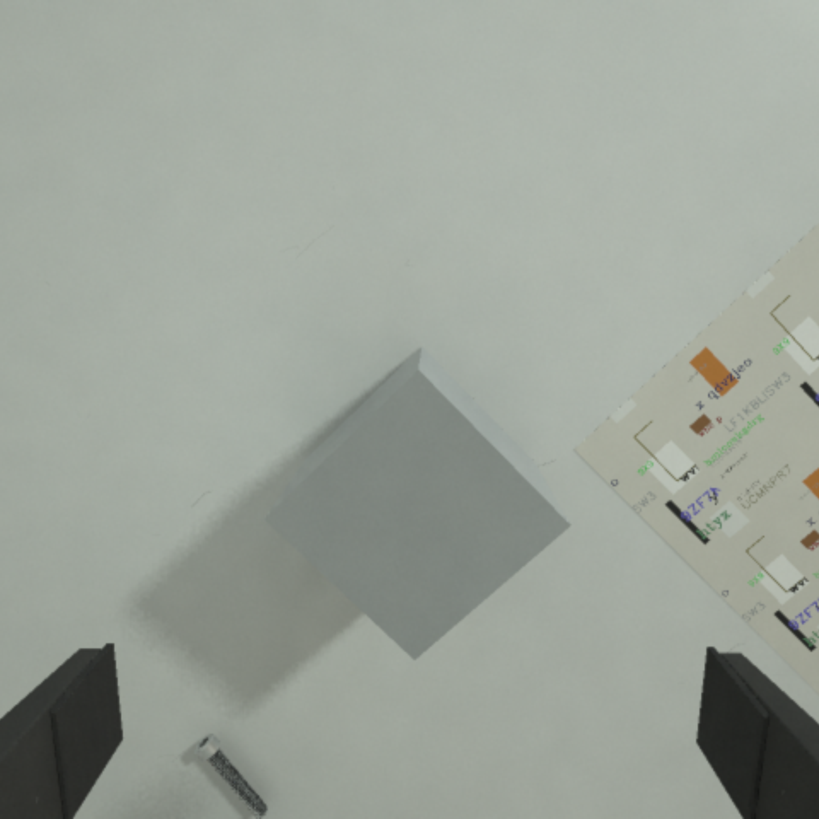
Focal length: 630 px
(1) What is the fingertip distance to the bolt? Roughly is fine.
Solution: about 16 cm
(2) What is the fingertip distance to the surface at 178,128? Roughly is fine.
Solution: about 16 cm
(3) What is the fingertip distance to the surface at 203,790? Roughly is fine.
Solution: about 17 cm
